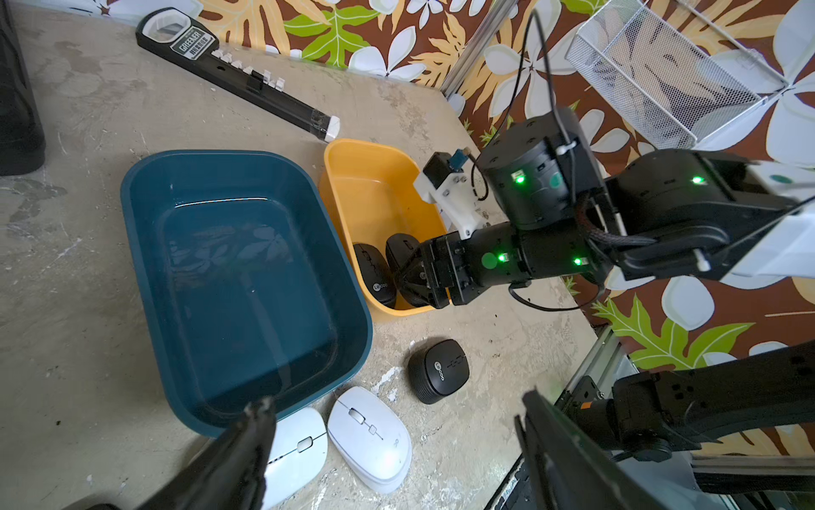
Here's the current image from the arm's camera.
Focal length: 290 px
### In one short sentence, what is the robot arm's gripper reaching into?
The gripper is reaching into the yellow bin.

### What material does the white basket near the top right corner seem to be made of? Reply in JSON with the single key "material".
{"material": "metal mesh"}

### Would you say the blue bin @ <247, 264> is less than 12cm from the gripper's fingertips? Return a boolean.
False

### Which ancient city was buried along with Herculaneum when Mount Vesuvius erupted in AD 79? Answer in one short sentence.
The city of Pompeii was buried by the eruption.

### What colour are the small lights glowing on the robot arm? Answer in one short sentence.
The small lights are green.

